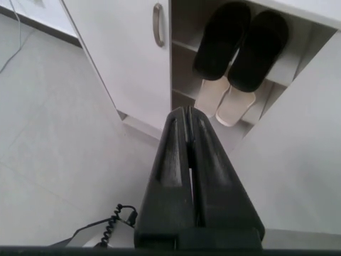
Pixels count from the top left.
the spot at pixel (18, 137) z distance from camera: 100.9 cm
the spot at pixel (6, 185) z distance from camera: 94.5 cm
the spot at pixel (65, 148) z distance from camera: 96.5 cm
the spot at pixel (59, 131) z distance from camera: 99.4 cm
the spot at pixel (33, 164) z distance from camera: 96.3 cm
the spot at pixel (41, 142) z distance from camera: 98.7 cm
